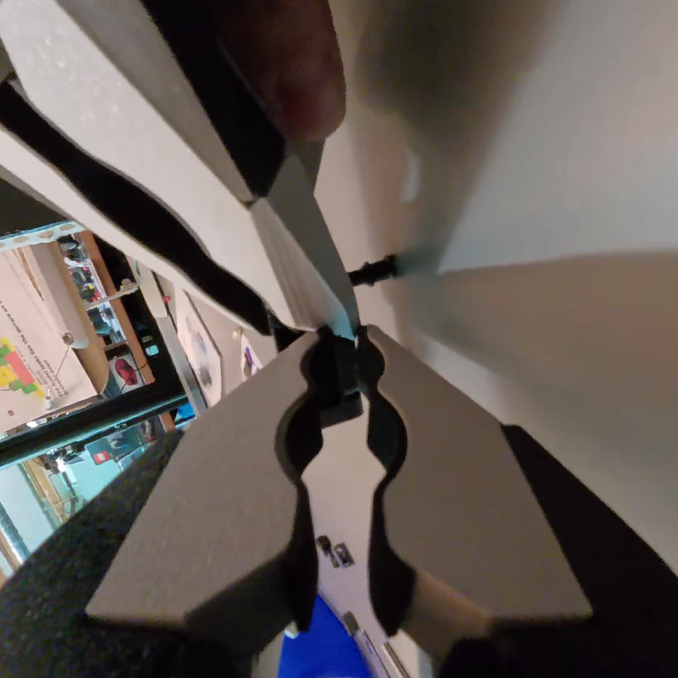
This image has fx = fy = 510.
Of the spot at pixel (x=125, y=488) and the spot at pixel (x=217, y=281), the camera is farther from the spot at pixel (x=217, y=281).
Measured from the camera, the closer of the spot at pixel (x=568, y=567) and the spot at pixel (x=360, y=17) is the spot at pixel (x=568, y=567).
From where the picture was taken, the spot at pixel (x=383, y=654) is about 32cm away.
Between the spot at pixel (x=208, y=461) and the spot at pixel (x=275, y=381), the one closer to the camera is the spot at pixel (x=208, y=461).
Measured in 3D, the distance from the spot at pixel (x=217, y=281) to the spot at pixel (x=275, y=381) is 4cm.
The spot at pixel (x=383, y=654) lies at a distance from the spot at pixel (x=360, y=17) of about 35cm.
Going straight from the spot at pixel (x=568, y=567) to the spot at pixel (x=125, y=488) covers 7cm.
